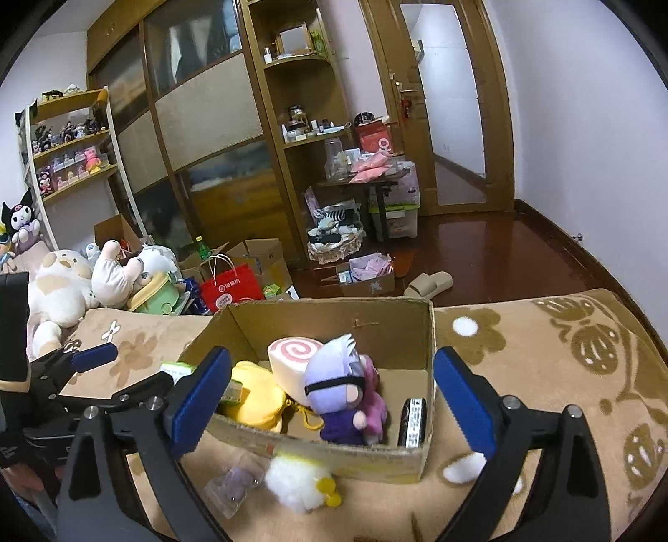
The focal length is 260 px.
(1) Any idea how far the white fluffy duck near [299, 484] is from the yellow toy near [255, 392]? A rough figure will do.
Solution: Just about 0.12 m.
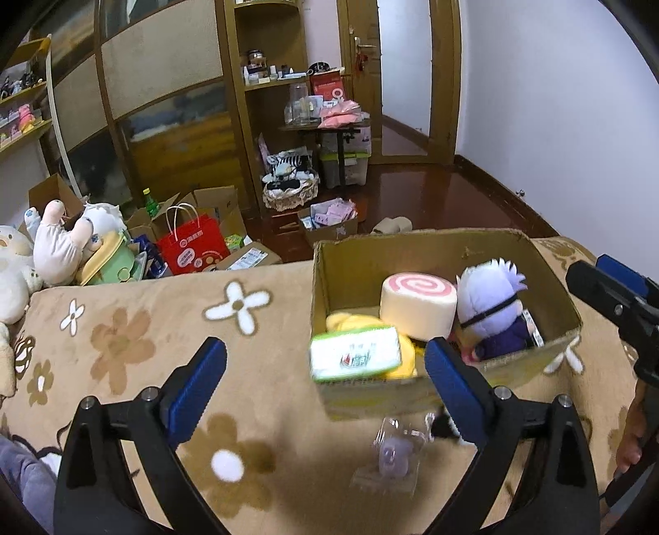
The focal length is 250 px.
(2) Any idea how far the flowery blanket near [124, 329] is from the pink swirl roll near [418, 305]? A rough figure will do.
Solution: Just about 0.42 m.
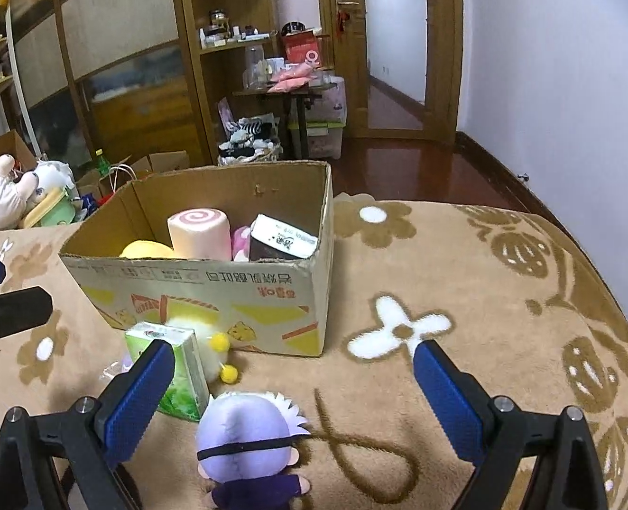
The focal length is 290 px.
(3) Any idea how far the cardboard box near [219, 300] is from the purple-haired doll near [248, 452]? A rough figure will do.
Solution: Just about 0.11 m.
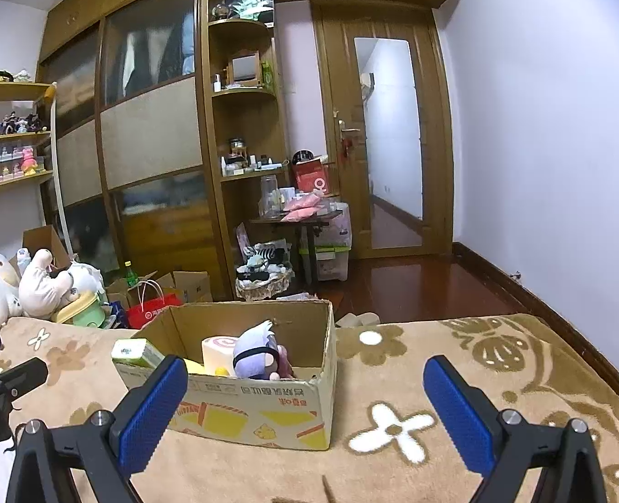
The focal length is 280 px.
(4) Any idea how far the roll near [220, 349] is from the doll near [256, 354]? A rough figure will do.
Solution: Just about 0.08 m.
